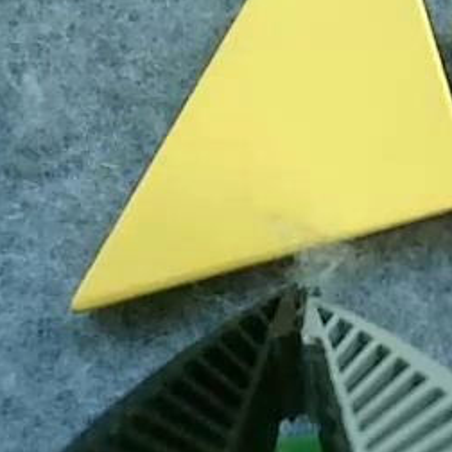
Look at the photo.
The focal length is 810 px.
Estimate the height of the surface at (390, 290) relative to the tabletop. 0.0 cm.
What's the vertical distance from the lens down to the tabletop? 13.6 cm.
